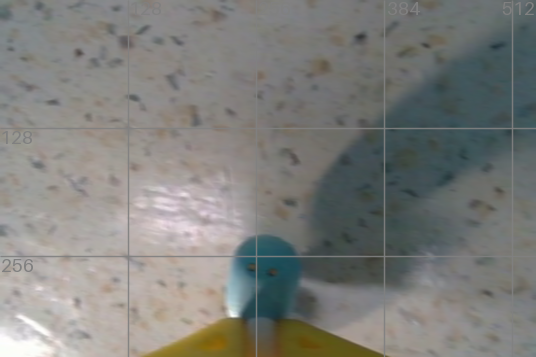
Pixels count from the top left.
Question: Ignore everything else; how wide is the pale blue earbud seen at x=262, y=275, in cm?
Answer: 1.5

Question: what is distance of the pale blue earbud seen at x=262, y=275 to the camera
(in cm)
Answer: 9.2

